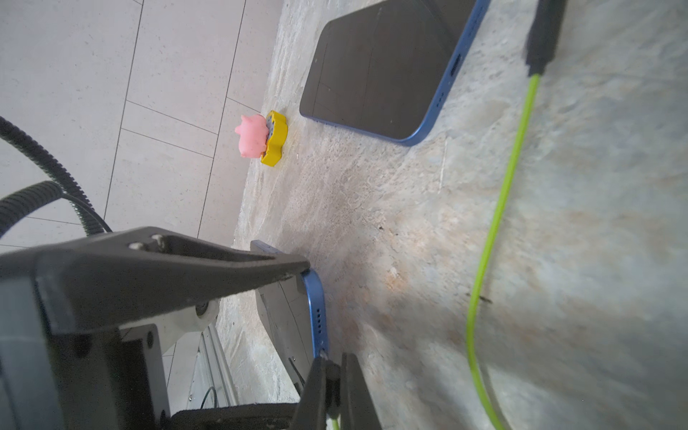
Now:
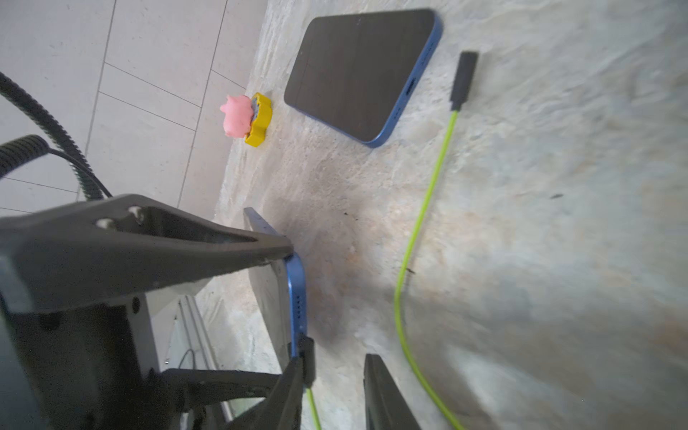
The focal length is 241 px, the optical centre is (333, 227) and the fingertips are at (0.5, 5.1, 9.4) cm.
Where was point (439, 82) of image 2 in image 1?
[495, 52]
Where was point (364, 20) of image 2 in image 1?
[386, 8]
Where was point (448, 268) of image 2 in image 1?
[547, 294]
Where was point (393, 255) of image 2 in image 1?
[453, 277]
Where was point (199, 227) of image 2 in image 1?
[217, 251]
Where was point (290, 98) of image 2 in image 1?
[306, 110]
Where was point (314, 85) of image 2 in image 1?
[332, 89]
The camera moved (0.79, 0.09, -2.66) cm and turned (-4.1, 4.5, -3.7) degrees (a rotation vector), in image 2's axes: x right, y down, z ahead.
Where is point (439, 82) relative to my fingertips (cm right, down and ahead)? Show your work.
Same point in image 1: (495, 52)
Lens distortion: small
With the camera's turn undone = (495, 52) rotated by (4.1, -4.5, 3.7) degrees = (488, 45)
Parallax in x = 488 - 439 = 49 px
Pixels from centre = 488 - 333 = 155 px
Depth = (focal length * move right - pixels from centre * move ahead) / parallax = (241 * 0.79 - 155 * (-2.66)) / 49 = (190.39 - (-412.3)) / 49 = 602.69 / 49 = 12.3 cm
Right of the camera ~ 5.4 cm
Down from the camera ~ -6.9 cm
From the fingertips = (right, down, depth) - fingertips = (5.4, -6.9, 12.3) - (0.5, 5.1, 9.4) = (4.9, -12.0, 2.9) cm
Between the fingers? no
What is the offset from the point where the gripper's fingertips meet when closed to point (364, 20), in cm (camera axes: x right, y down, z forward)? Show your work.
Same point in image 1: (386, 8)
Lens distortion: small
With the camera's turn undone = (386, 8) rotated by (4.1, -4.5, 3.7) degrees = (385, -18)
Parallax in y = -18 - 20 = -38 px
Pixels from centre = -18 - 227 = -245 px
Depth = (focal length * move down - pixels from centre * move ahead) / parallax = (241 * 0.09 - (-245) * (-2.66)) / (-38) = (21.69 - 651.7) / (-38) = -630.01 / (-38) = 16.6 cm
Right of the camera ~ 2.2 cm
Down from the camera ~ -13.3 cm
From the fingertips = (right, down, depth) - fingertips = (2.2, -13.3, 16.6) - (0.5, 5.1, 9.4) = (1.7, -18.4, 7.2) cm
Between the fingers? no
